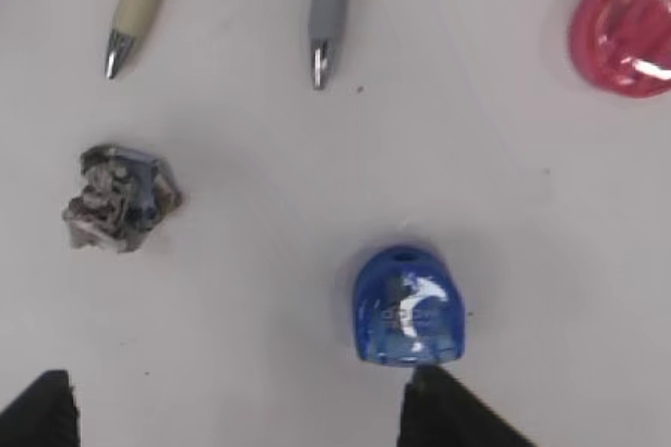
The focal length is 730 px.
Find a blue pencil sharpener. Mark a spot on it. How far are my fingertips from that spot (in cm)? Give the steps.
Where the fingertips would meet: at (235, 389), depth ≈ 12.1 cm
Blue pencil sharpener: at (407, 304), depth ≈ 24.6 cm
Forward = object depth - fingertip depth = 24.6 - 12.1 = 12.5 cm
Right of the fingertips ≈ 5.6 cm
Down from the fingertips ≈ -0.3 cm
Straight-line distance = √(forward² + right² + down²) = √(12.5² + 5.6² + (-0.3)²) = 13.7 cm
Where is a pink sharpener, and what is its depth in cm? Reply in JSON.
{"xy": [643, 35], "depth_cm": 21.7}
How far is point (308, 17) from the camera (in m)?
0.240
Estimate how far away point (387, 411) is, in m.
0.279
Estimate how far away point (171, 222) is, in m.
0.265
